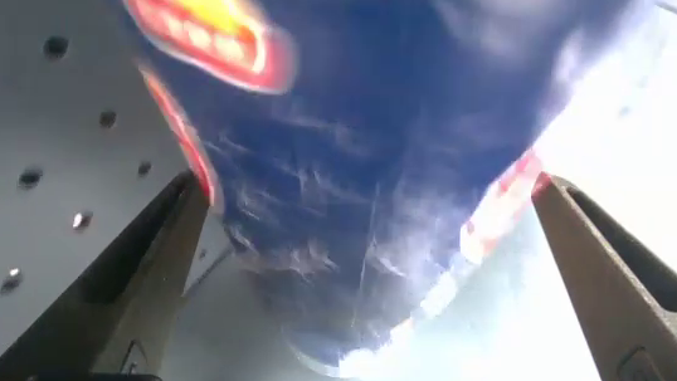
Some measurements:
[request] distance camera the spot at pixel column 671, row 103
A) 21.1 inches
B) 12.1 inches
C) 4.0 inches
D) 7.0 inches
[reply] B
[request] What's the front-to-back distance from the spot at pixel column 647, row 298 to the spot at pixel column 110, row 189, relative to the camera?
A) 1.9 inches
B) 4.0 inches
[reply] A
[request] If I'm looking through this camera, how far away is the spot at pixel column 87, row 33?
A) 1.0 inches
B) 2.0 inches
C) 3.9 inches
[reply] C
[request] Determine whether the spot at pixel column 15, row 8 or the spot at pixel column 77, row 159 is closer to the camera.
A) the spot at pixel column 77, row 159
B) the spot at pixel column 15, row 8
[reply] B
